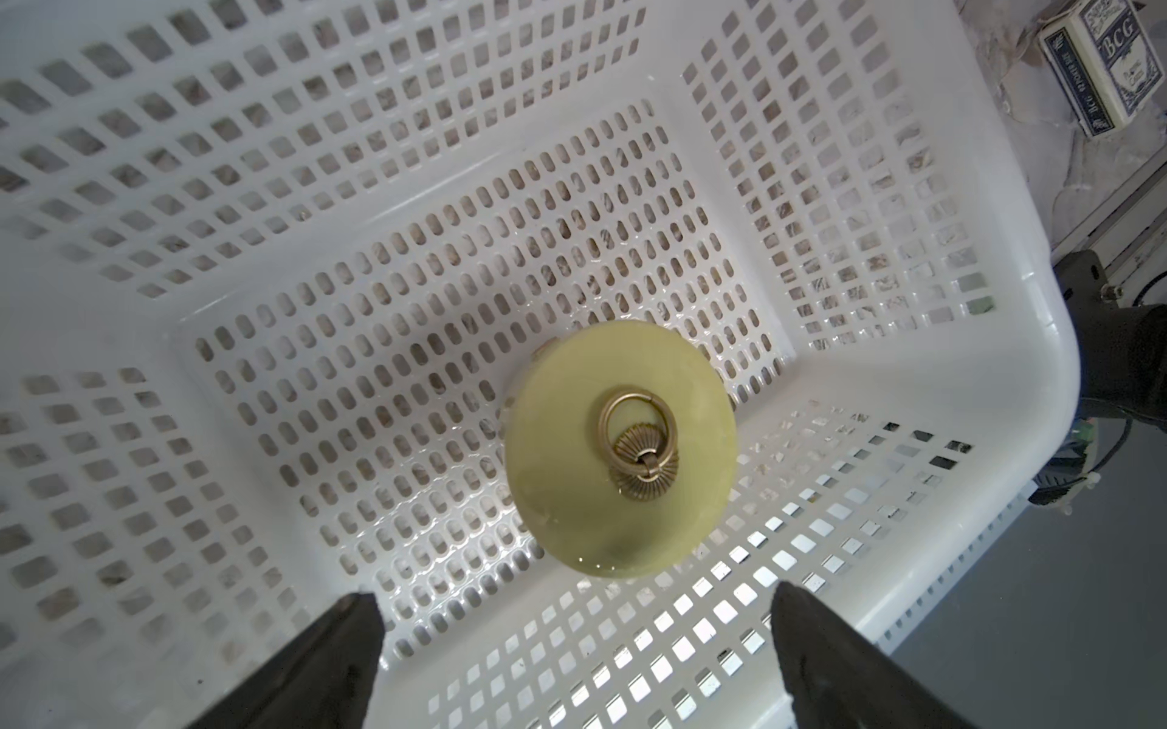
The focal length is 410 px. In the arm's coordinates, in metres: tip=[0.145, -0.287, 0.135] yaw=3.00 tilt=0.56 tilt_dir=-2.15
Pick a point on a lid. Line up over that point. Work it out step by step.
Lid: at (617, 507)
Going straight down, the gripper lands at: (552, 559)
Gap right in the picture: about 0.019 m
Gap up in the picture: about 0.015 m
Picture right, in the arm's axes = (cos(yaw), sin(yaw)) = (cos(3.00), sin(3.00)) = (-0.990, 0.141)
Picture up, in the arm's axes = (-sin(yaw), cos(yaw)) = (-0.141, -0.990)
Move = gap right * picture right + gap up * picture up = 0.019 * (-0.990, 0.141) + 0.015 * (-0.141, -0.990) = (-0.021, -0.012) m
New position = tip + move = (0.145, -0.287) + (-0.021, -0.012) = (0.124, -0.299) m
Distance to move = sqrt((-0.021)^2 + (-0.012)^2) = 0.024 m
Lined up already (within 0.02 m)? 0.024 >= 0.02, so no
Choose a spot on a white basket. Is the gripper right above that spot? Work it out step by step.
White basket: at (322, 201)
Going straight down, the gripper lands at: (552, 559)
Gap right in the picture: about -0.083 m
Gap up in the picture: about 0.122 m
Picture right, in the arm's axes = (cos(yaw), sin(yaw)) = (cos(3.00), sin(3.00)) = (-0.990, 0.141)
Picture up, in the arm's axes = (-sin(yaw), cos(yaw)) = (-0.141, -0.990)
Move = gap right * picture right + gap up * picture up = -0.083 * (-0.990, 0.141) + 0.122 * (-0.141, -0.990) = (0.065, -0.132) m
New position = tip + move = (0.145, -0.287) + (0.065, -0.132) = (0.210, -0.419) m
Distance to move = sqrt(0.065^2 + (-0.132)^2) = 0.147 m
Lined up (within 0.02 m)? 0.147 >= 0.02, so no
